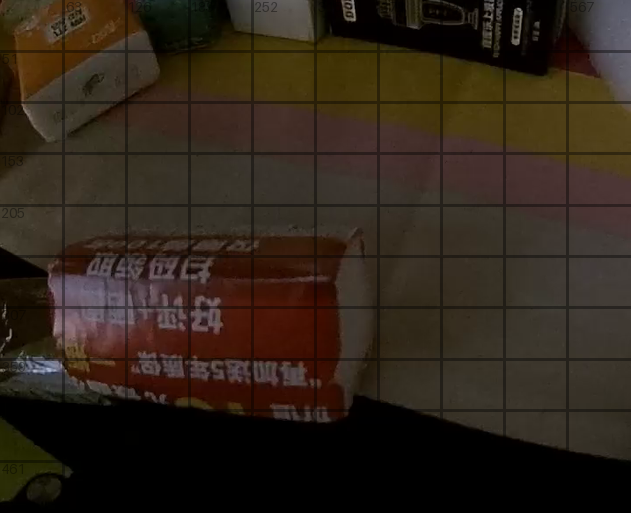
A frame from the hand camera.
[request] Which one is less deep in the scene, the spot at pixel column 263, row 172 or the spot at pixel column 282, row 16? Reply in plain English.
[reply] Should be the spot at pixel column 263, row 172.
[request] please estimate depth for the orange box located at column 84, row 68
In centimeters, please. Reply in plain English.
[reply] Estimated at 17.1 centimetres.
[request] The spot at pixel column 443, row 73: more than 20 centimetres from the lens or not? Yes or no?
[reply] no
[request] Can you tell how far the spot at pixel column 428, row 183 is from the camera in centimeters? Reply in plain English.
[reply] Looks like 14.7 centimetres.
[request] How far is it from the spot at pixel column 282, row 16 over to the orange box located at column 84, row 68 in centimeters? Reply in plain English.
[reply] It's about 7.5 centimetres.
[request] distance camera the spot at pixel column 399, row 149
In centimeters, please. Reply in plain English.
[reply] Somewhere near 15.6 centimetres.
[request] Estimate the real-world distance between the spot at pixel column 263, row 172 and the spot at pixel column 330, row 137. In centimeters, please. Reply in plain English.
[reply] roughly 2.3 centimetres
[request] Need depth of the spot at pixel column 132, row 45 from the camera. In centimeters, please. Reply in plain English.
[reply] The spot at pixel column 132, row 45 sits about 17.5 centimetres away.
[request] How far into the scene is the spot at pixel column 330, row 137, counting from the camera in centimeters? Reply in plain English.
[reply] It's about 16.4 centimetres away.
